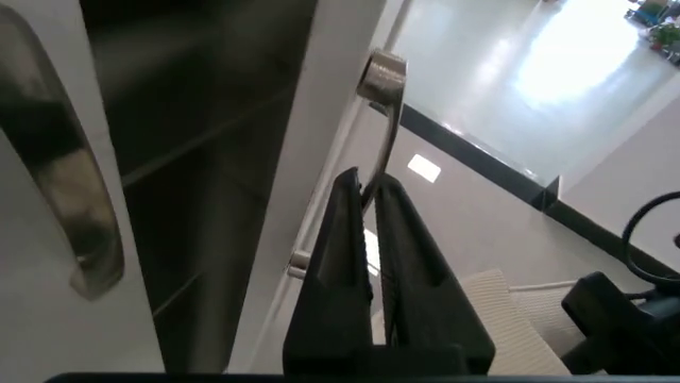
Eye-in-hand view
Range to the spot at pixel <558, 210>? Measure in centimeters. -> 71.7 centimeters
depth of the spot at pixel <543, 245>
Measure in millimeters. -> 719 millimeters
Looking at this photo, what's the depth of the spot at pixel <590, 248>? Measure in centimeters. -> 70.0 centimeters
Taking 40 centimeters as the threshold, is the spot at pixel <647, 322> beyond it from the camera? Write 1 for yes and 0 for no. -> 0
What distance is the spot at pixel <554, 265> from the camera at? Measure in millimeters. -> 670 millimeters
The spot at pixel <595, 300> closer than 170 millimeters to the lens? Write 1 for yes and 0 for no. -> 0
